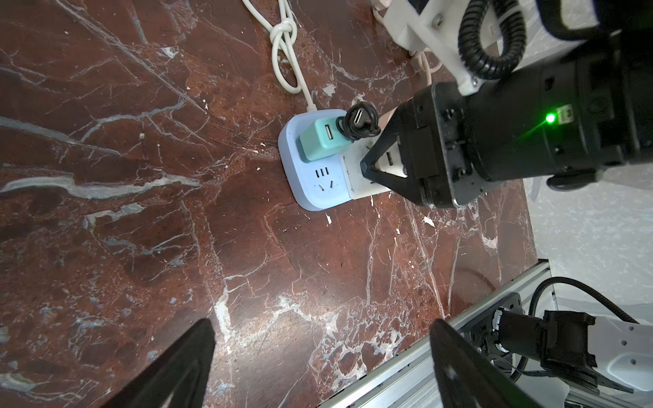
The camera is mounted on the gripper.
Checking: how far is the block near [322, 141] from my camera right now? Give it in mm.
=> 200 mm.
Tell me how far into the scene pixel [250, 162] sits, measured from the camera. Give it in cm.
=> 23.6 cm.
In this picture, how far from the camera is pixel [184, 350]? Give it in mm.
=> 74 mm.
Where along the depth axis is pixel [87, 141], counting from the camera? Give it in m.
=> 0.175 m.
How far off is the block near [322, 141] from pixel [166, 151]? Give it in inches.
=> 5.4 in.
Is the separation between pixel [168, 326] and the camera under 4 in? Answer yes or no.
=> No.
